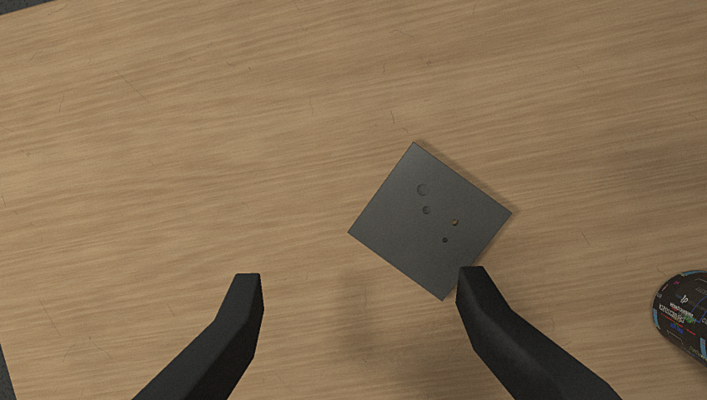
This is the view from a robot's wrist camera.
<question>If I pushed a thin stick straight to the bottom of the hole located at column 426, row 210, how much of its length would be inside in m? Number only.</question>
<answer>0.004</answer>
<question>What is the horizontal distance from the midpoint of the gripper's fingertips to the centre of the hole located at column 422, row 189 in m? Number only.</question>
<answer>0.042</answer>
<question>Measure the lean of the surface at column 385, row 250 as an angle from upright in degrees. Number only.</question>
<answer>90</answer>
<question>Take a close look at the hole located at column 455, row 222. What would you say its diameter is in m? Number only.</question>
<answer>0.006</answer>
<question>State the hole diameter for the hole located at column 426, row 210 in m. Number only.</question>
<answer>0.007</answer>
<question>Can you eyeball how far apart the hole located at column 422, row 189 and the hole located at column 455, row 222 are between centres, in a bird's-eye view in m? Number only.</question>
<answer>0.038</answer>
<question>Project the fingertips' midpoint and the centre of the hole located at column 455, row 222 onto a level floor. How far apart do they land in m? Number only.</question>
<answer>0.062</answer>
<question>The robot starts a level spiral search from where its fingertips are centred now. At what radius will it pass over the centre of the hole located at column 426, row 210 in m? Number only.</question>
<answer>0.039</answer>
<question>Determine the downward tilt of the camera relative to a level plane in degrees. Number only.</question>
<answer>81</answer>
